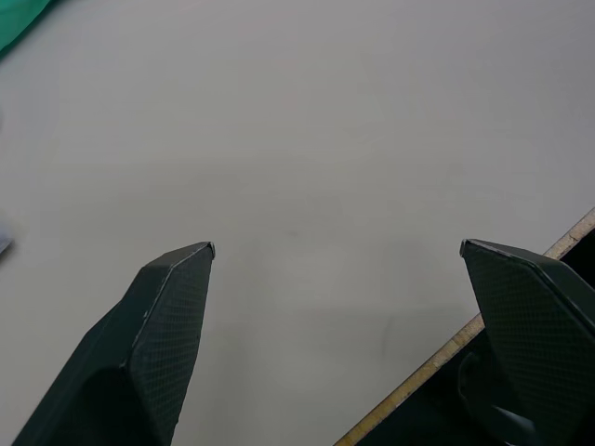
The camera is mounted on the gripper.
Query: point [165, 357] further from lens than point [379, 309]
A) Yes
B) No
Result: B)
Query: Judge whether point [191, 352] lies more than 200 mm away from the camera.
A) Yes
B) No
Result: B)
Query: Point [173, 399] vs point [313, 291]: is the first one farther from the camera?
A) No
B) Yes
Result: A)
